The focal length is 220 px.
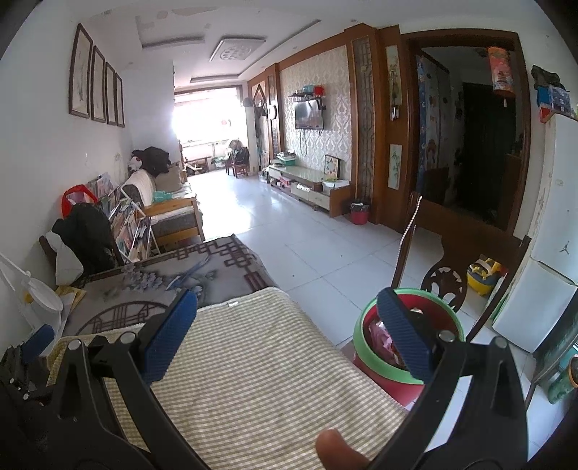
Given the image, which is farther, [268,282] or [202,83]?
[202,83]

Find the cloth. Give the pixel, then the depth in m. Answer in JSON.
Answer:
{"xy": [253, 360], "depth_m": 0.375}

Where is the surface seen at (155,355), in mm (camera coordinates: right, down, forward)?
(-51, 50, 64)

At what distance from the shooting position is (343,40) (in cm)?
195.6

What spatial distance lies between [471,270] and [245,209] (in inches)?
114.31

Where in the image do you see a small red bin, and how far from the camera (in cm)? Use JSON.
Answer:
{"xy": [359, 213], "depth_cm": 246.2}

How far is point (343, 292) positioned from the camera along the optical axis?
5.135 ft

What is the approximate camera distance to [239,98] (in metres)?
4.854

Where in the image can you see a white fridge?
(549,253)

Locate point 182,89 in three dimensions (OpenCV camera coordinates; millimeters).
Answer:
(-2399, -3167, 4031)

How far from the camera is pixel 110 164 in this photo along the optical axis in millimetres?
1693

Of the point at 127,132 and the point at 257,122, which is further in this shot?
the point at 257,122

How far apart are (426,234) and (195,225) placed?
2507 millimetres

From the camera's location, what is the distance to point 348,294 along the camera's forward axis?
5.020 ft

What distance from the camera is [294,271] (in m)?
1.845

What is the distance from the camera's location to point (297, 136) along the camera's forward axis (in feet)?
11.830

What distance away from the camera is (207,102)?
4611 mm

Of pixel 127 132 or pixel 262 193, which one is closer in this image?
pixel 127 132

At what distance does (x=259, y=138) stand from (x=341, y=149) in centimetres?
271.1

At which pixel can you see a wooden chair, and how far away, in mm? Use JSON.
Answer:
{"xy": [444, 275], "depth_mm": 548}

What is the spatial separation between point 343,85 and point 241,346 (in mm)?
2911
